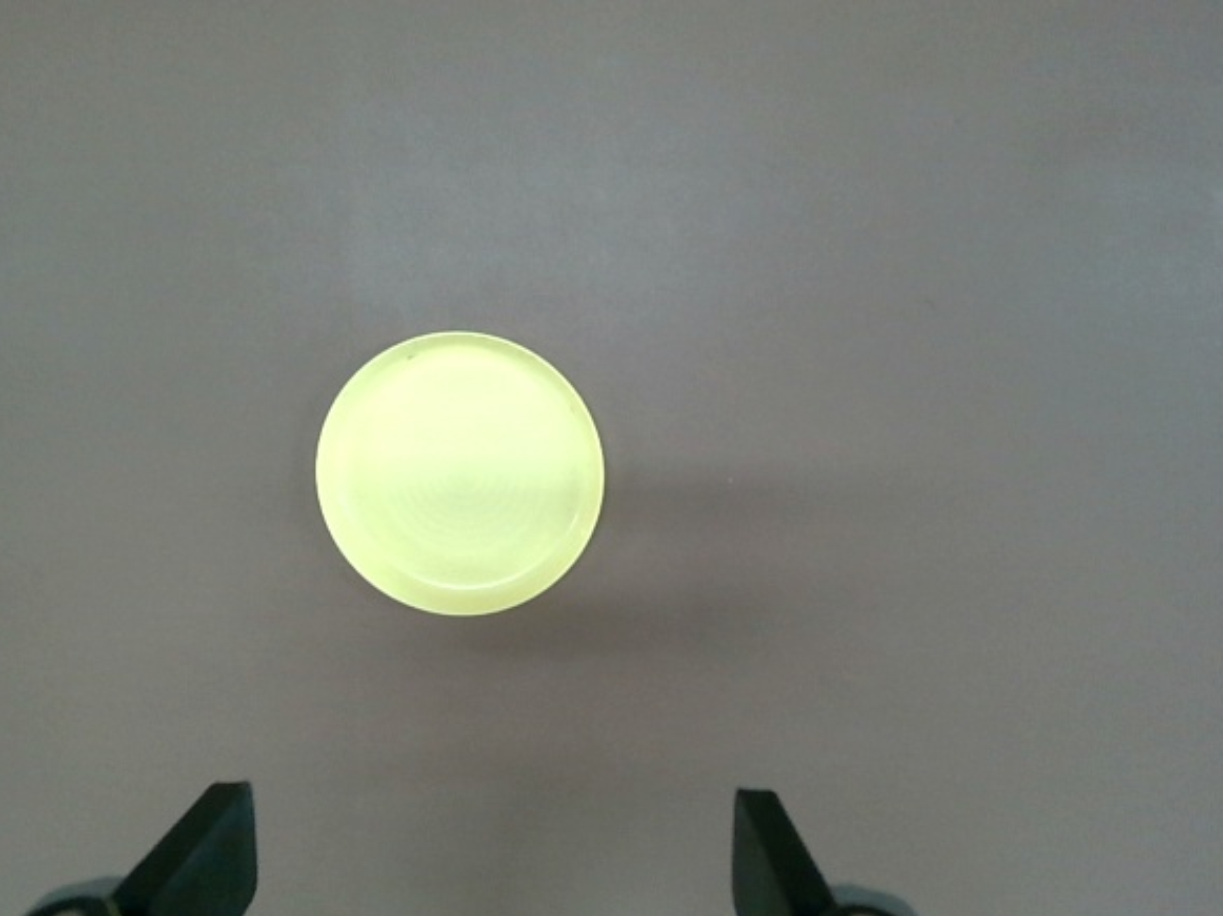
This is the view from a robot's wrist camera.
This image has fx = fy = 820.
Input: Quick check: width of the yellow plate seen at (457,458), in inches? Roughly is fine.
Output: 7 inches
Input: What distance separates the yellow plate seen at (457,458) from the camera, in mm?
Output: 539 millimetres
